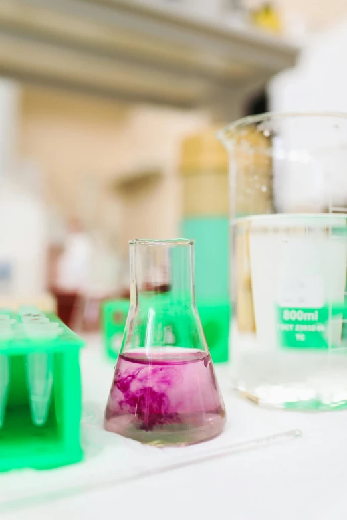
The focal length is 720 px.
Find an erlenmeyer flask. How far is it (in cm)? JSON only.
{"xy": [165, 353], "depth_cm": 36.2}
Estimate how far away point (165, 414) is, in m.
0.341
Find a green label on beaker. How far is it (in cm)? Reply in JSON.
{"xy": [303, 327], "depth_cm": 39.7}
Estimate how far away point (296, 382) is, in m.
0.401
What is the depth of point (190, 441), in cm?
34.2
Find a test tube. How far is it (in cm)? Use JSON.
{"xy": [39, 384], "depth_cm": 34.3}
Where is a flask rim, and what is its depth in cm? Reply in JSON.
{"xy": [162, 242], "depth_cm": 36.3}
